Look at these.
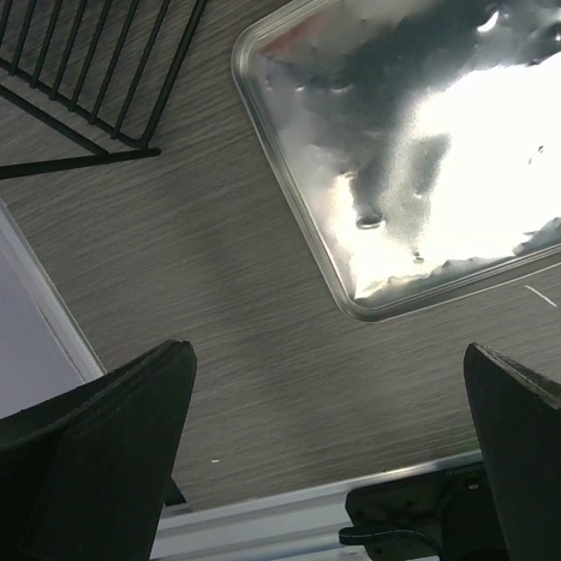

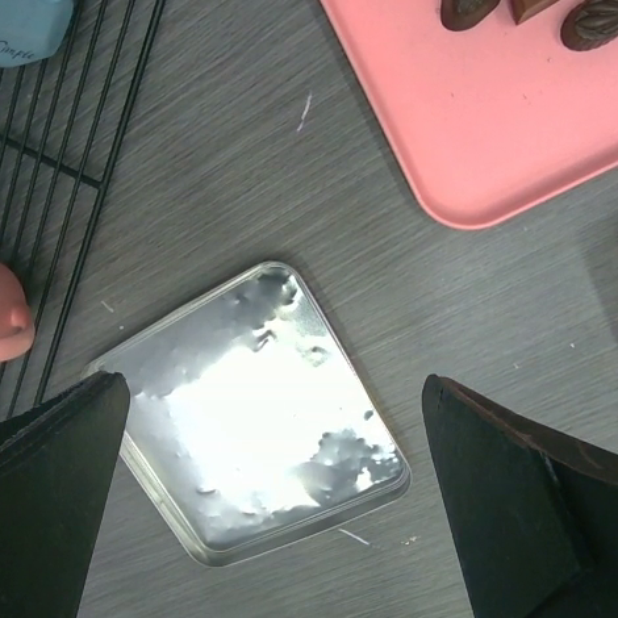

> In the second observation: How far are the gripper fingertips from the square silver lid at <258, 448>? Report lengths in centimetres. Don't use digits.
twenty-three centimetres
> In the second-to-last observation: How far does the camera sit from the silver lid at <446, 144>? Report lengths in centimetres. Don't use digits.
twenty-seven centimetres
